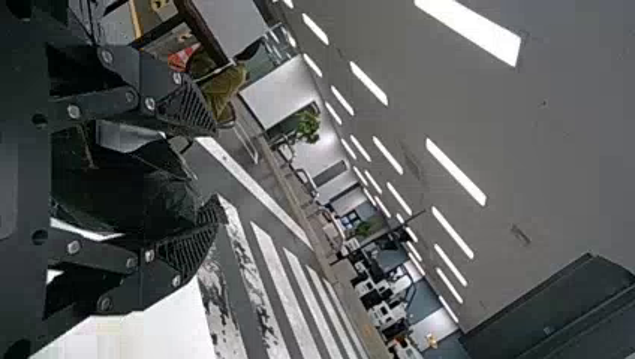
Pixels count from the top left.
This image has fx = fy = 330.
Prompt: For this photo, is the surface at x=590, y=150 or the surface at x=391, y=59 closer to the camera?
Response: The surface at x=590, y=150

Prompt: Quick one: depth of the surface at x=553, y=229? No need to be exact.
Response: 3.2 m

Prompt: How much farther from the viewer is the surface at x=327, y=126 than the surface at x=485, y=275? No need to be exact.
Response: 2.6 m

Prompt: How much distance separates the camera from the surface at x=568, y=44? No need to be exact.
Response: 2.0 m

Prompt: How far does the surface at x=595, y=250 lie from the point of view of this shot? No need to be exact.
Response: 2.8 m

